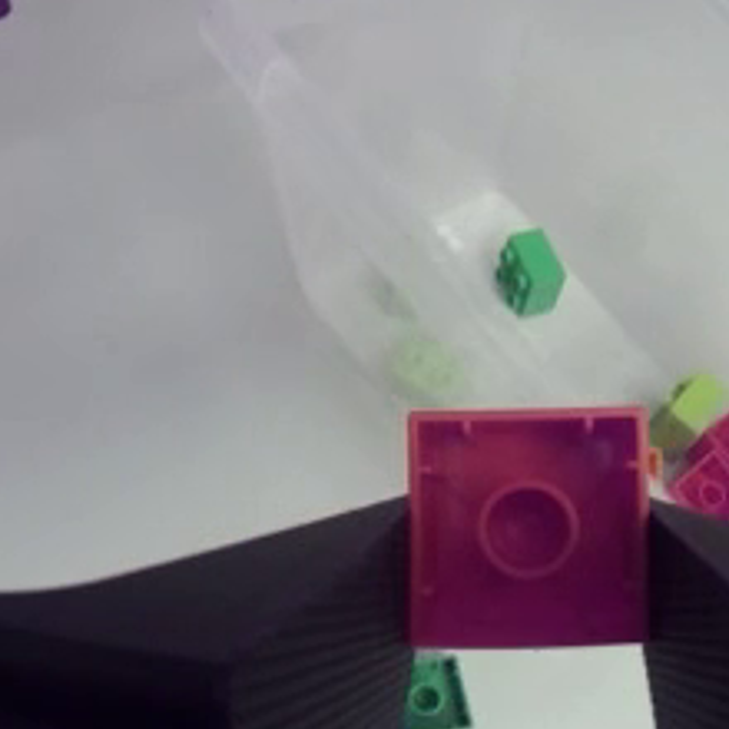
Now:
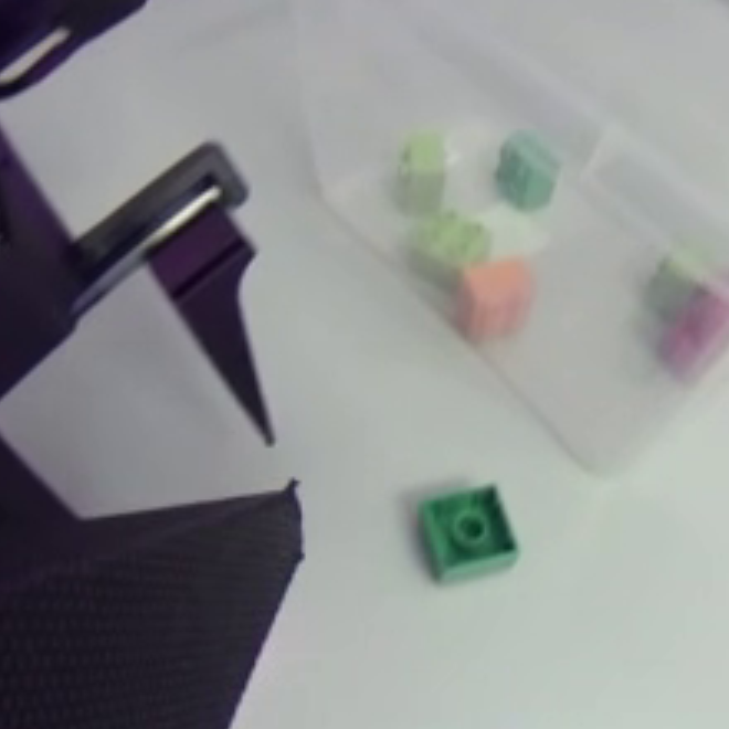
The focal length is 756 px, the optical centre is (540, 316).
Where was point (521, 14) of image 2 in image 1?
[535, 91]
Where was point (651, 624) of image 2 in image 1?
out of view
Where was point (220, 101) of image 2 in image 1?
[195, 167]
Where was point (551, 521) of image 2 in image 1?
[507, 699]
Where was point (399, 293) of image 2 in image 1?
[374, 413]
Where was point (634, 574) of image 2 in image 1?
out of view
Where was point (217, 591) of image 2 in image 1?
on the gripper
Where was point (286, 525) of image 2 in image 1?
on the gripper
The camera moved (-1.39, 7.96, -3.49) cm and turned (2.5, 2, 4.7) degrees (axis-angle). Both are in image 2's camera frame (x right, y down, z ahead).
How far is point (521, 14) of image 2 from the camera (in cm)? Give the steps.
Same point in image 1: (535, 91)
Lens distortion: too large to triangulate
Estimated depth: about 42.4 cm
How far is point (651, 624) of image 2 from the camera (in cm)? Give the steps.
Same point in image 1: out of view, so can't triangulate
Estimated depth: about 29.6 cm
